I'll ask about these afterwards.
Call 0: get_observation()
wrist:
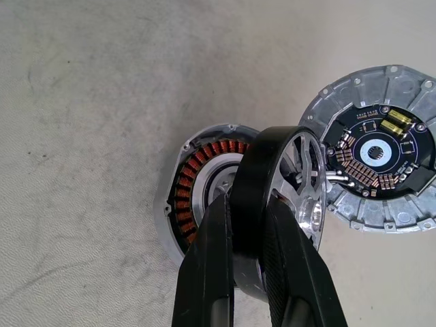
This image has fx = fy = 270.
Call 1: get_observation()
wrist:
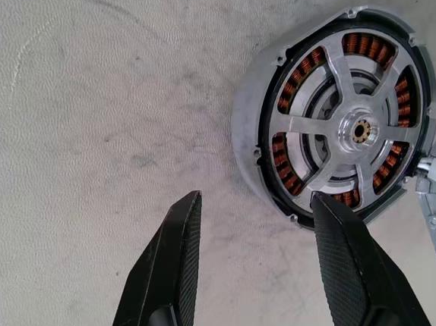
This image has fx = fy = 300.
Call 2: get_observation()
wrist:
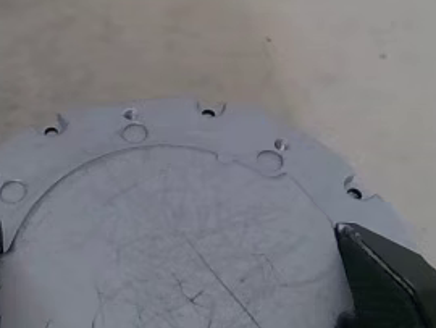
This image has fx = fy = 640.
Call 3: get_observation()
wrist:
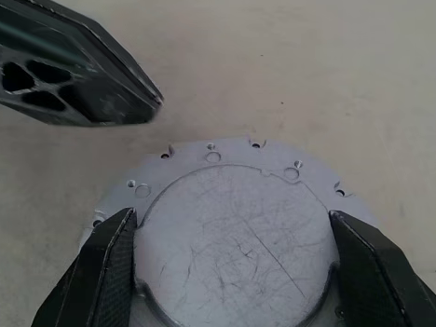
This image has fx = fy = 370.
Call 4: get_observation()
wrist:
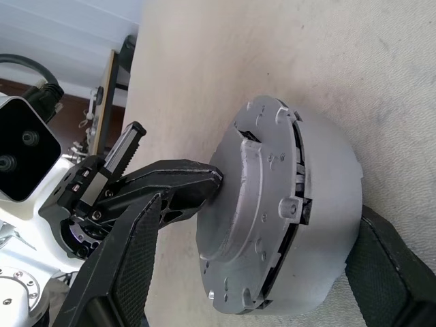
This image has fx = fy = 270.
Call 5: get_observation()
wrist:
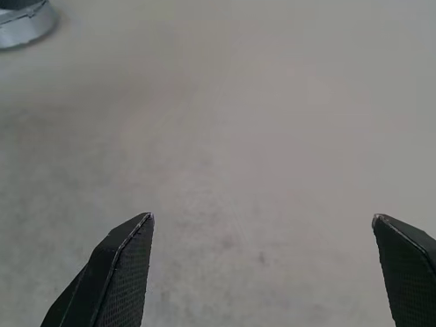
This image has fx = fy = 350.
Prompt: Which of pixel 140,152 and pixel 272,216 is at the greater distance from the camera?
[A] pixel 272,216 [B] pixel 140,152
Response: B

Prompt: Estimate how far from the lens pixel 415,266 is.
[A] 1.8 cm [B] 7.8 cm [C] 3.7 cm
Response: B

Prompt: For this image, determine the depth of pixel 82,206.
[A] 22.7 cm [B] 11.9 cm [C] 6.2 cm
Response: A

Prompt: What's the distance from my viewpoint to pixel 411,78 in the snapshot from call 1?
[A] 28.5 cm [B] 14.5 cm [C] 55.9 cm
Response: B

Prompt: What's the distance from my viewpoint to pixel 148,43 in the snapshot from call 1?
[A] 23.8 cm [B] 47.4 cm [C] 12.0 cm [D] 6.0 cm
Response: C

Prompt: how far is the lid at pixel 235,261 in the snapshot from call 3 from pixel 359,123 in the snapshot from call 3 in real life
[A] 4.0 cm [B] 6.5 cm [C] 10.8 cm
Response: C

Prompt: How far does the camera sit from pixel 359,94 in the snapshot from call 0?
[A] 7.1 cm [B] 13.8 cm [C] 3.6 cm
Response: B

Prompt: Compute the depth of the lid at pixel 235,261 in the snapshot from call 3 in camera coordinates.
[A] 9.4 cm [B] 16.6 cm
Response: A

